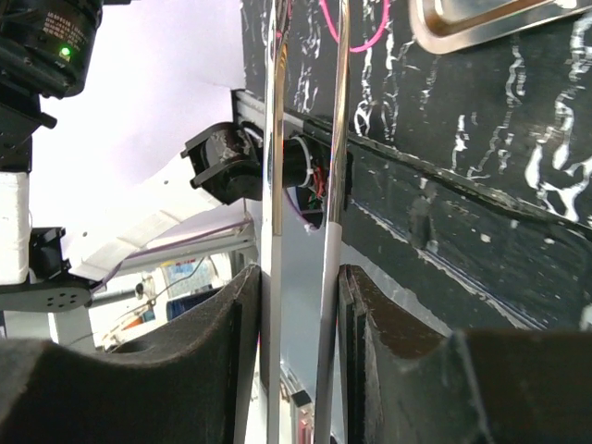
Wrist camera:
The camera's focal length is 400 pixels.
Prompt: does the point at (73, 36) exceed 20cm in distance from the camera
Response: yep

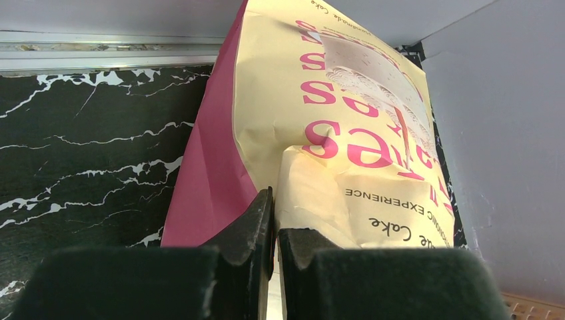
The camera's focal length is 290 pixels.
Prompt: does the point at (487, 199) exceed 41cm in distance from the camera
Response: yep

